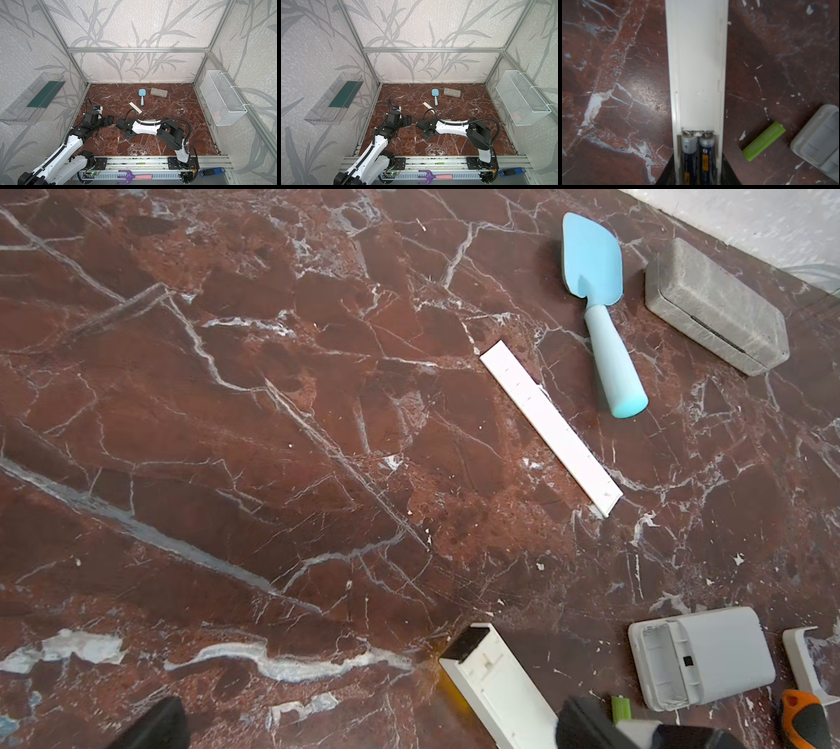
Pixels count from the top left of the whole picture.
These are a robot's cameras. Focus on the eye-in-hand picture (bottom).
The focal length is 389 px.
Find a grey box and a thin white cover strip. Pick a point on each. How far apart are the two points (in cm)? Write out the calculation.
Grey box: pixel (714, 305), depth ≈ 37.7 cm
Thin white cover strip: pixel (549, 428), depth ≈ 30.4 cm
Offset in the image plane ≈ 23.1 cm
Depth offset = 37.7 - 30.4 = 7.3 cm
Total distance = √(offset in the image plane² + depth offset²) = √(23.1² + 7.3²) = 24.2 cm
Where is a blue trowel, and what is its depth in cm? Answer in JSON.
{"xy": [596, 312], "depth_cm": 34.3}
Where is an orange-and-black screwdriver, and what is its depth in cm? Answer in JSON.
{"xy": [803, 740], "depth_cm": 28.2}
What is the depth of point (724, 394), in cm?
40.3
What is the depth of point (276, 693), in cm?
19.5
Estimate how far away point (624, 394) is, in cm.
30.5
